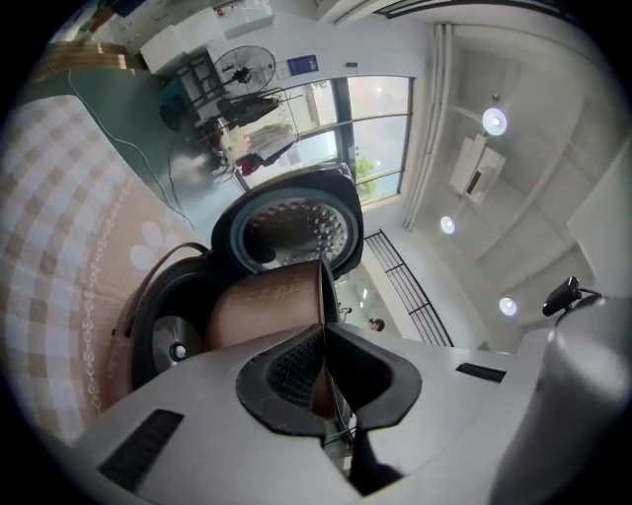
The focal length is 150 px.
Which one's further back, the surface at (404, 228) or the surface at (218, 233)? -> The surface at (404, 228)
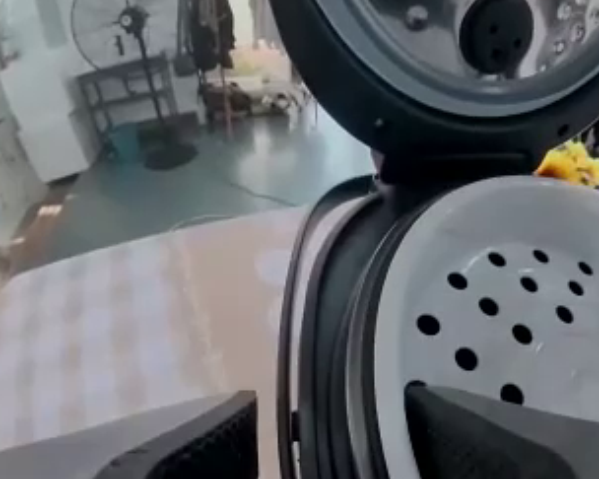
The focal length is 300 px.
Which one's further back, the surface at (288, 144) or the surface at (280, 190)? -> The surface at (288, 144)
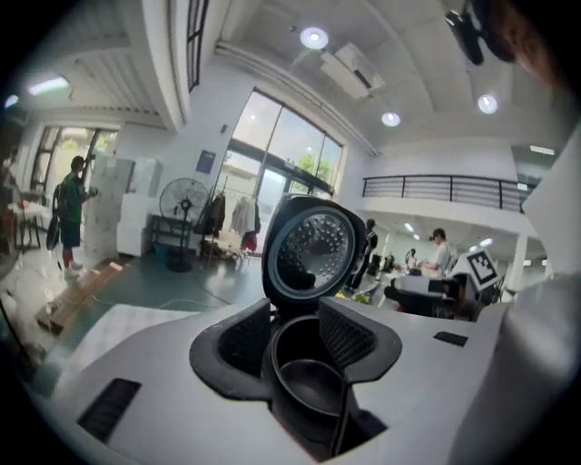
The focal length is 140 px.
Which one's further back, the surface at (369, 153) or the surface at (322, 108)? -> The surface at (369, 153)
